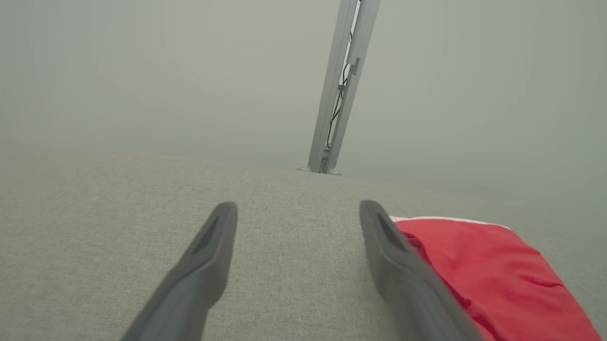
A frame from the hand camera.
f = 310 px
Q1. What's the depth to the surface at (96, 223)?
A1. 26.7 centimeters

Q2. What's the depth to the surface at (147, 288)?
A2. 21.7 centimeters

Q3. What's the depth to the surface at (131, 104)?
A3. 64.6 centimeters

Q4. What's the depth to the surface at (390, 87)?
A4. 65.4 centimeters

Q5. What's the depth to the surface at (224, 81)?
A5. 63.0 centimeters

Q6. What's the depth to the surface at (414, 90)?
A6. 65.6 centimeters

